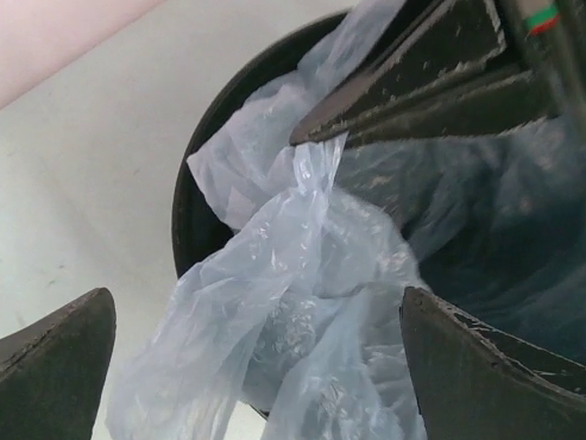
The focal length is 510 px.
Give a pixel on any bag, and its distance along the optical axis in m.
(291, 344), 0.211 m
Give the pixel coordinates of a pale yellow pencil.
Not in this picture.
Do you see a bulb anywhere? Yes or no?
No.
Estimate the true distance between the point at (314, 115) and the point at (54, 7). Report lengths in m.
0.527
